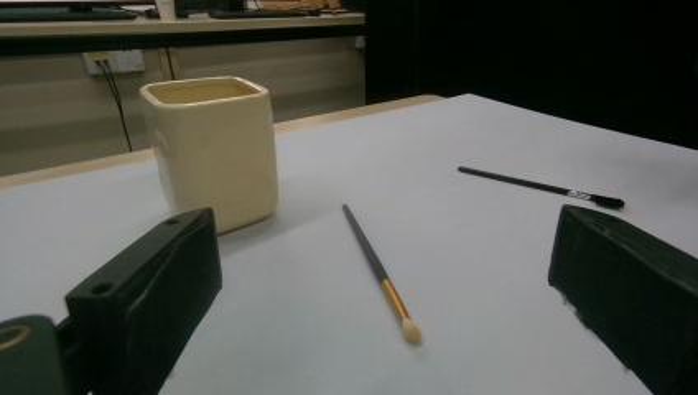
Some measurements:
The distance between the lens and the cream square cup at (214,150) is 25.5 cm.
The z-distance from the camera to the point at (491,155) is 45.2 cm.
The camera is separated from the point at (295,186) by 37.2 cm.
